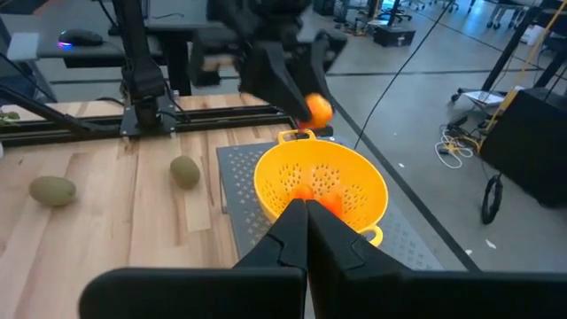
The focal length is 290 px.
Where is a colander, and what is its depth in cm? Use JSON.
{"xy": [314, 162], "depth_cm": 39.7}
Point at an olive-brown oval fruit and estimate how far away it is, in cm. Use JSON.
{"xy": [51, 190], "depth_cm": 50.4}
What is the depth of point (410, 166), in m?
2.118
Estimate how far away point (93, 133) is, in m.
0.667
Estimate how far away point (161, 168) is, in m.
0.631
